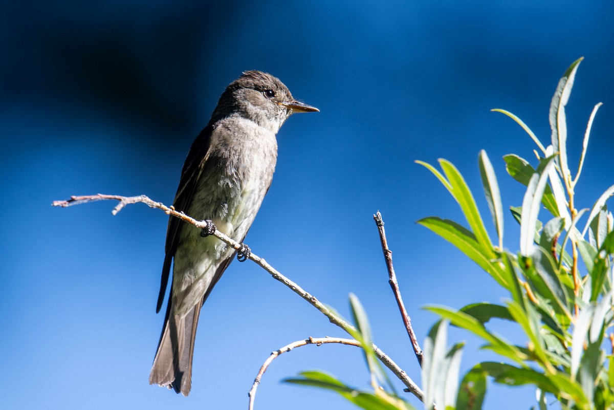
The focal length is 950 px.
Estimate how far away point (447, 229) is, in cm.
40.6
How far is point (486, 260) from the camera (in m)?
0.405
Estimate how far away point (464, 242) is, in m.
0.406
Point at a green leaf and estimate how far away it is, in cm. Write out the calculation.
Position in the image: (561, 117)
Edges: (563, 178), (571, 63)
Size in the image = √((571 - 563)² + (178 - 63)²) = 115 px
Real size ≈ 5.1 cm
Distance from the camera = focal length · real size / size in the image = 950 · 5.1 / 115 = 42.1 cm
